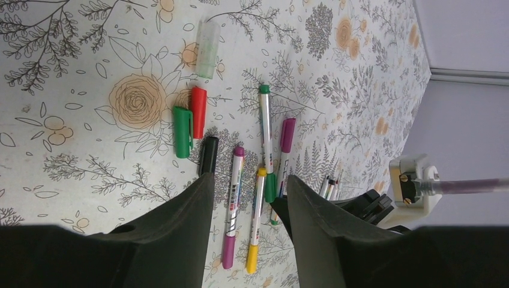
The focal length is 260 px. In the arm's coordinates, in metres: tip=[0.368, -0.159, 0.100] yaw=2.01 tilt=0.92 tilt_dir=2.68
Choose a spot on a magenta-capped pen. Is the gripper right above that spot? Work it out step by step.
Magenta-capped pen: pixel (237, 168)
Going straight down, the gripper lands at: (176, 144)
Gap right in the picture ≈ 0.062 m
Gap up in the picture ≈ -0.041 m
Picture right, in the arm's axes = (cos(yaw), sin(yaw)) = (cos(2.01), sin(2.01)) = (-0.425, 0.905)
Picture up, in the arm's axes = (-sin(yaw), cos(yaw)) = (-0.905, -0.425)
Move = gap right * picture right + gap up * picture up = 0.062 * (-0.425, 0.905) + (-0.041) * (-0.905, -0.425) = (0.011, 0.074) m
Target = tip + move = (0.368, -0.159) + (0.011, 0.074) = (0.379, -0.085) m
Length of the move = sqrt(0.011^2 + 0.074^2) = 0.075 m
Lined up (within 0.02 m)? 0.075 >= 0.02, so no
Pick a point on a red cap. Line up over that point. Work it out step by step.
Red cap: pixel (198, 93)
Going straight down, the gripper lands at: (176, 144)
Gap right in the picture ≈ 0.022 m
Gap up in the picture ≈ 0.038 m
Picture right, in the arm's axes = (cos(yaw), sin(yaw)) = (cos(2.01), sin(2.01)) = (-0.425, 0.905)
Picture up, in the arm's axes = (-sin(yaw), cos(yaw)) = (-0.905, -0.425)
Move = gap right * picture right + gap up * picture up = 0.022 * (-0.425, 0.905) + 0.038 * (-0.905, -0.425) = (-0.044, 0.004) m
Target = tip + move = (0.368, -0.159) + (-0.044, 0.004) = (0.324, -0.155) m
Length of the move = sqrt((-0.044)^2 + 0.004^2) = 0.044 m
Lined up before moving (within 0.02 m)? 0.044 >= 0.02, so no
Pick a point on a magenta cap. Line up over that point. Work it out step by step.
Magenta cap: pixel (289, 123)
Going straight down, the gripper lands at: (176, 144)
Gap right in the picture ≈ 0.142 m
Gap up in the picture ≈ -0.009 m (as if seen from straight overhead; perspective puts the point's pixel above the landing spot)
Picture right, in the arm's axes = (cos(yaw), sin(yaw)) = (cos(2.01), sin(2.01)) = (-0.425, 0.905)
Picture up, in the arm's axes = (-sin(yaw), cos(yaw)) = (-0.905, -0.425)
Move = gap right * picture right + gap up * picture up = 0.142 * (-0.425, 0.905) + (-0.009) * (-0.905, -0.425) = (-0.052, 0.132) m
Target = tip + move = (0.368, -0.159) + (-0.052, 0.132) = (0.316, -0.027) m
Length of the move = sqrt((-0.052)^2 + 0.132^2) = 0.142 m
Lined up before moving (within 0.02 m)? 0.142 >= 0.02, so no
